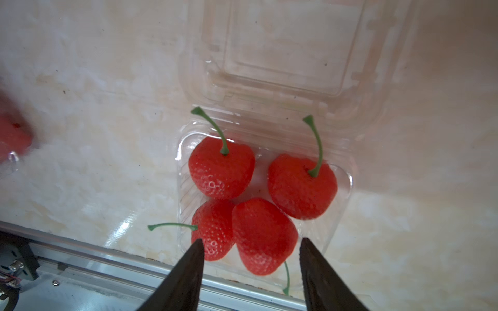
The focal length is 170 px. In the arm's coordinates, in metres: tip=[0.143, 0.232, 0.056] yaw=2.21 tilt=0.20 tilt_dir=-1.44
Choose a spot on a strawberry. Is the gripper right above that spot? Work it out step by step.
Strawberry: at (265, 232)
Going straight down, the gripper lands at: (251, 244)
Offset right in the image ≈ 0.007 m
Offset up in the image ≈ 0.005 m
Image right, in the arm's axes = (cos(yaw), sin(yaw)) = (cos(2.21), sin(2.21)) = (-0.597, 0.803)
Image up, in the arm's axes = (-sin(yaw), cos(yaw)) = (-0.803, -0.597)
Move = offset right * image right + offset up * image up = 0.007 * (-0.597, 0.803) + 0.005 * (-0.803, -0.597) = (-0.008, 0.003) m
New position = tip + move = (0.143, 0.232) + (-0.008, 0.003) = (0.135, 0.235) m
Distance to move = sqrt((-0.008)^2 + 0.003^2) = 0.009 m
Lined up (within 0.02 m)? 0.009 < 0.02, so yes
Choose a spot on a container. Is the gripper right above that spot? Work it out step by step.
Container: at (279, 61)
Going straight down, the gripper lands at: (251, 244)
Offset right in the image ≈ 0.009 m
Offset up in the image ≈ 0.092 m
Image right, in the arm's axes = (cos(yaw), sin(yaw)) = (cos(2.21), sin(2.21)) = (-0.597, 0.803)
Image up, in the arm's axes = (-sin(yaw), cos(yaw)) = (-0.803, -0.597)
Move = offset right * image right + offset up * image up = 0.009 * (-0.597, 0.803) + 0.092 * (-0.803, -0.597) = (-0.079, -0.048) m
New position = tip + move = (0.143, 0.232) + (-0.079, -0.048) = (0.064, 0.184) m
Distance to move = sqrt((-0.079)^2 + (-0.048)^2) = 0.092 m
Lined up (within 0.02 m)? 0.092 >= 0.02, so no
